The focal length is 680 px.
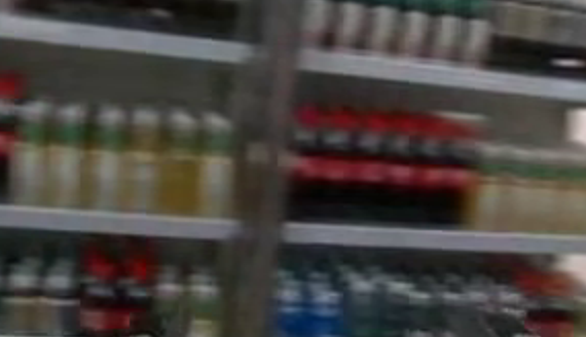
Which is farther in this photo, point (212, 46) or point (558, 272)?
point (558, 272)

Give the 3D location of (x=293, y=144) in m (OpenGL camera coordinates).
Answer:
(-0.001, 0.049, -1.406)

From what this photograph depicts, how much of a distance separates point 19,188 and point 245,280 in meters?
0.467

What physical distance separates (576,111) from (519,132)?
18.2cm

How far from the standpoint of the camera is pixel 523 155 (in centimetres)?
152.4

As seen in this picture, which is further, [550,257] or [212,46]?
[550,257]

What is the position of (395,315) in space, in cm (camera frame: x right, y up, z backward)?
(22.3, -31.9, -148.1)

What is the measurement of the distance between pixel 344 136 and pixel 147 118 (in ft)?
1.353

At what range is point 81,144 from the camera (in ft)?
4.298

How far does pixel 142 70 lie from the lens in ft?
5.114

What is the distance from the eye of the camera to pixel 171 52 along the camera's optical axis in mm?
1295

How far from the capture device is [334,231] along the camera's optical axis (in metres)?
1.392

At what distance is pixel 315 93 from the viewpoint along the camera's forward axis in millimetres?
1643

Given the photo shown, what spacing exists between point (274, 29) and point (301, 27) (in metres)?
0.052

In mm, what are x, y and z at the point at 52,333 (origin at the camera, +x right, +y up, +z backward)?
(-470, -322, -1314)

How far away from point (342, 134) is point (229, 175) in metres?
0.256

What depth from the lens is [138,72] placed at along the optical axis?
1.560 metres

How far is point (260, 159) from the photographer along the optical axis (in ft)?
4.207

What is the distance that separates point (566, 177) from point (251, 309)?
0.781 metres

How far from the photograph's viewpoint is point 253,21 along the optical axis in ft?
4.431
